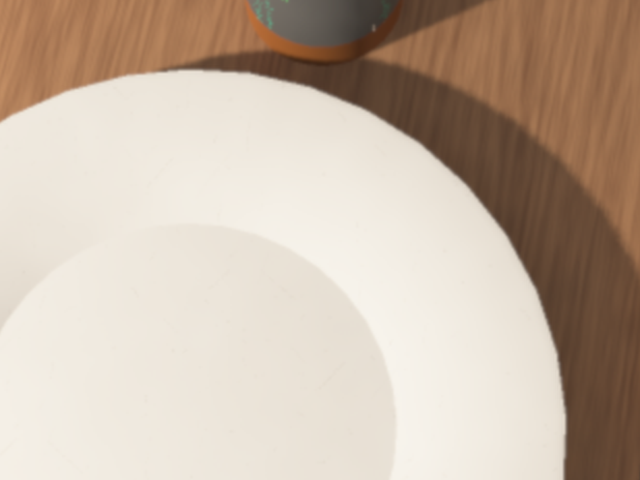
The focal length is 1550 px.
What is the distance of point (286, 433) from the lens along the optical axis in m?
0.49

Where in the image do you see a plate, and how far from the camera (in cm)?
[185, 441], 48.8 cm

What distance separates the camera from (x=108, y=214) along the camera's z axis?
0.51 m

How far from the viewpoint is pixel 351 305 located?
0.50m

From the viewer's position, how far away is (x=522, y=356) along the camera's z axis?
48.5 cm

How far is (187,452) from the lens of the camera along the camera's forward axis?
48.7 cm
